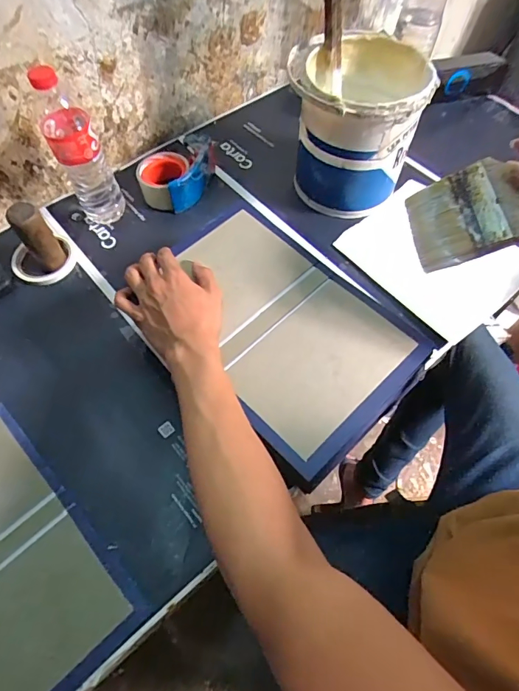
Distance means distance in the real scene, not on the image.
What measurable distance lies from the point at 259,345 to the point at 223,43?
60.9 cm

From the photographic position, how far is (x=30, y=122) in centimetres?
62.1

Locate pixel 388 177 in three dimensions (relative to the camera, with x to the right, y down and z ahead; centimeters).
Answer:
(20.3, -26.4, 66.3)

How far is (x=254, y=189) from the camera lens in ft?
2.399

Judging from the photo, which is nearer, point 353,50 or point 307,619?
point 307,619

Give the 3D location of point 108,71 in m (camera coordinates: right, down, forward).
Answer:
(-0.234, -0.426, 0.653)

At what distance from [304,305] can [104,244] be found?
37.2 cm

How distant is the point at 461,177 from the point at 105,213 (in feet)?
1.740

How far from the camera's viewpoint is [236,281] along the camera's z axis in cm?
52.1

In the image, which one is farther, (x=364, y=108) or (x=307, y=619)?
(x=364, y=108)

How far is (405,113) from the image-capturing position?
1.824 feet

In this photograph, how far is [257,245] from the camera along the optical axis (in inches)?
20.85

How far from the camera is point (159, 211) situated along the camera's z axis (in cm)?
70.3

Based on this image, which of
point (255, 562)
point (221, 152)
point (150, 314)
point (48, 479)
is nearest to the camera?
point (255, 562)

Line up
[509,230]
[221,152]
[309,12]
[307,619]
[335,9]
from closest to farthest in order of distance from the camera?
[307,619]
[509,230]
[335,9]
[221,152]
[309,12]

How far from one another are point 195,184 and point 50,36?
0.868 feet

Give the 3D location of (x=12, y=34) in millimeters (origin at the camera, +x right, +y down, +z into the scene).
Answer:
(-318, -402, 543)

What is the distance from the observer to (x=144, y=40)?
0.652 m

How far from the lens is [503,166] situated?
0.397m

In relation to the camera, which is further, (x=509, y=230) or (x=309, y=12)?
(x=309, y=12)

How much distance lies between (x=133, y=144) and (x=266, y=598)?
2.487ft

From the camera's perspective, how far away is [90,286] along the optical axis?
0.629 m

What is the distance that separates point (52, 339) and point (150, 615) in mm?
379
